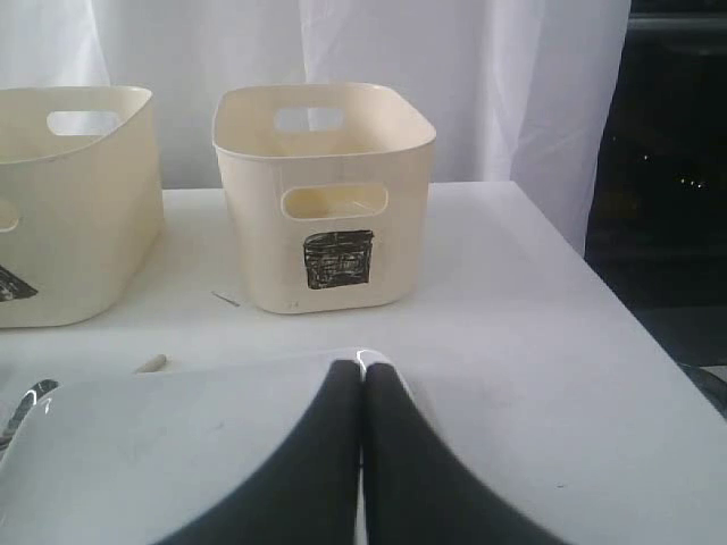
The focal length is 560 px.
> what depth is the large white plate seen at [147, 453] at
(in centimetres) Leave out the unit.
33.9
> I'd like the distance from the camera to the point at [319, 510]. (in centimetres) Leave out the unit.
6.5
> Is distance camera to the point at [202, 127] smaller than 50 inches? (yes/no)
yes
